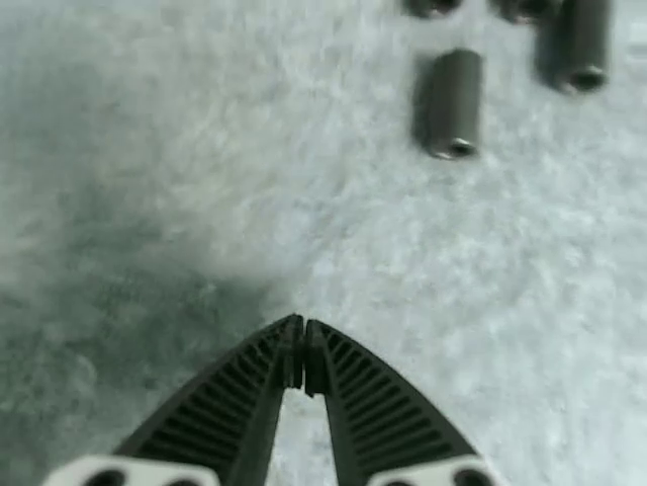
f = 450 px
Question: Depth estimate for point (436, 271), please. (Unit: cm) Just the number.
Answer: 15.6

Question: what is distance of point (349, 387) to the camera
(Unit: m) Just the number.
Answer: 0.098

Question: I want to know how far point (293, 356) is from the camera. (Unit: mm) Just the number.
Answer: 112

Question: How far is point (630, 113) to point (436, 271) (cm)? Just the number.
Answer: 9.3

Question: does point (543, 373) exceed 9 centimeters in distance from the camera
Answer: Yes

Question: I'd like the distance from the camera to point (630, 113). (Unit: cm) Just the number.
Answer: 16.6

